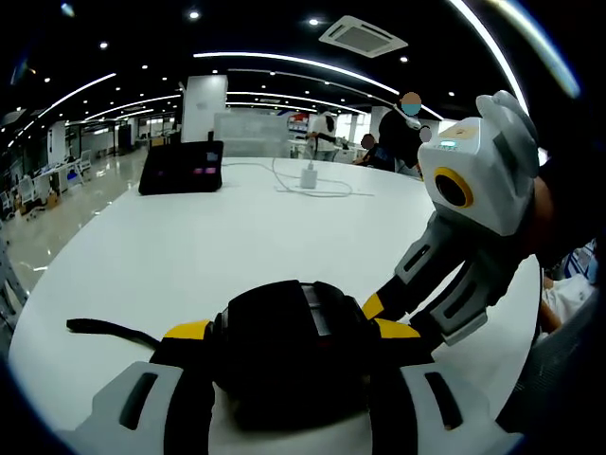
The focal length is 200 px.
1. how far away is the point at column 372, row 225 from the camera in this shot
about 38.9 cm
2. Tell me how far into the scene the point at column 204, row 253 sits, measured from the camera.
about 24.6 cm
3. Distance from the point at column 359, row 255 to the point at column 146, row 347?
about 28.7 cm
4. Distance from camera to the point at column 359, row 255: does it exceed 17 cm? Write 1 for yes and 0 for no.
1
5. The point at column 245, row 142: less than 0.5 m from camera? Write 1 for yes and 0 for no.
0
